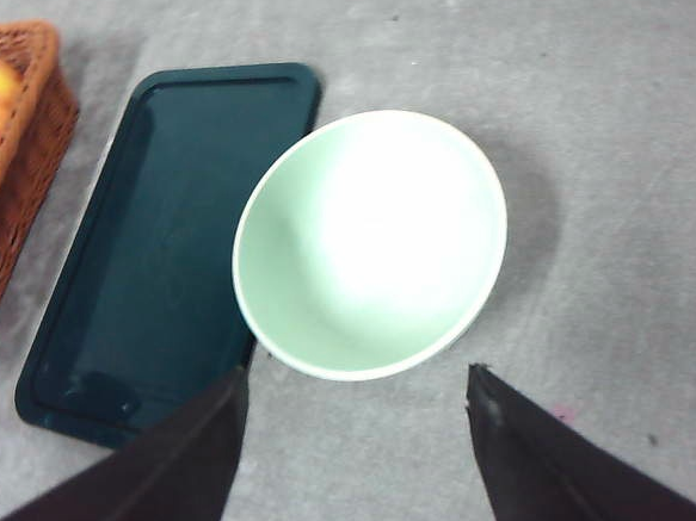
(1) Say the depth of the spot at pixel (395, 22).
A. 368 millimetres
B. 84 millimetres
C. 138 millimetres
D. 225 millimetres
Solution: A
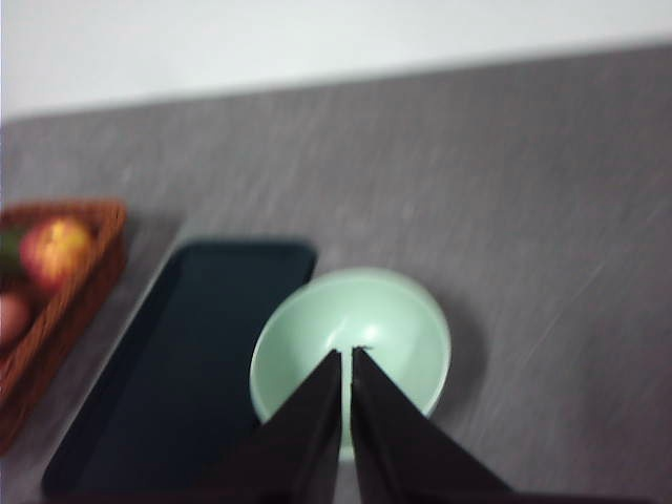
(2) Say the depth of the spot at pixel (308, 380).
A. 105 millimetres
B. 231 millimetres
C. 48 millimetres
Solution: A
